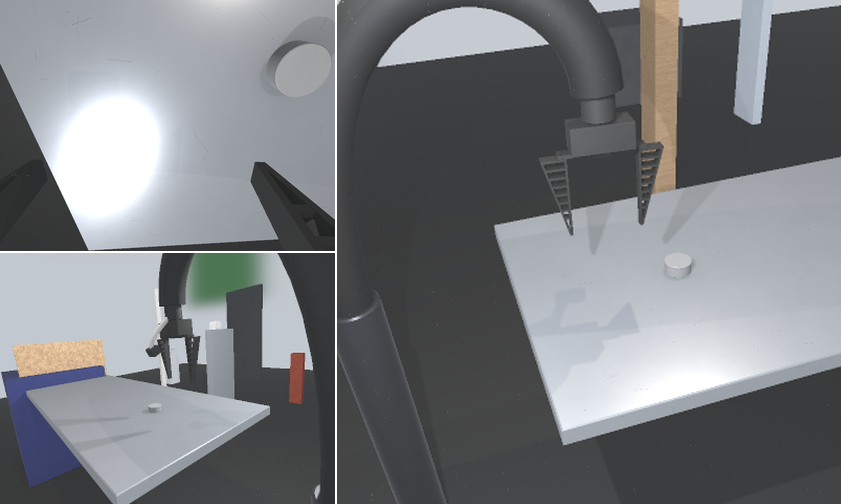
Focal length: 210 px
viewer distance to the cylinder at x=298, y=67 (m) ... 0.176
sensor-to-spot at x=248, y=202 distance (m) ... 0.280
the spot at x=299, y=18 depth value (m) ... 0.177
lens-to-spot at x=79, y=86 distance (m) ... 0.206
depth reading for the spot at x=276, y=64 (m) ... 0.179
closer to camera (the spot at x=172, y=60 vs the spot at x=188, y=232) ... spot at x=172, y=60
estimated depth of the spot at x=22, y=235 (m) ... 1.304
d(the spot at x=172, y=60, the cylinder at x=298, y=67) (m) ... 0.109
